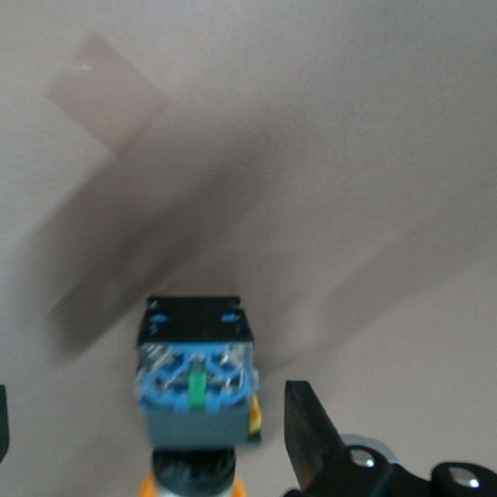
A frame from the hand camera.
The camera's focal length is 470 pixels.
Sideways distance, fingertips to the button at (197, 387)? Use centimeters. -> Right by 1.6 cm.
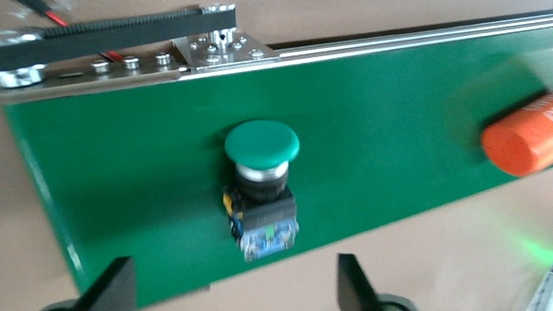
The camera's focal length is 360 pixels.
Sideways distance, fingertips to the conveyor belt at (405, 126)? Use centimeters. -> Right by 11.0 cm.
